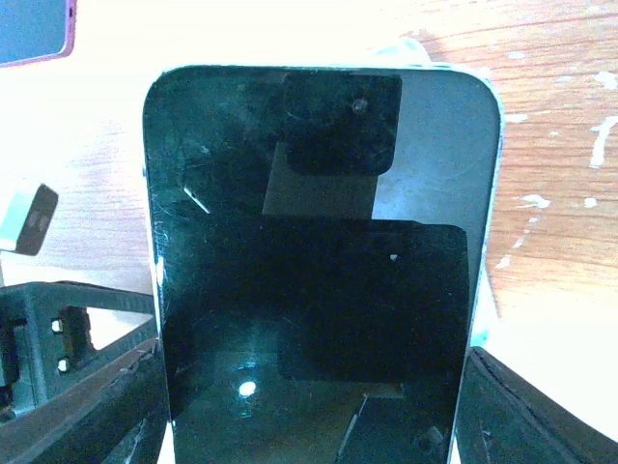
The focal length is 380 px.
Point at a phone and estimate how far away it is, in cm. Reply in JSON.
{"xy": [321, 197], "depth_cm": 7.8}
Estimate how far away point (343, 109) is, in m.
0.07
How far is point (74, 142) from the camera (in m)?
0.33
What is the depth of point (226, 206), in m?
0.08
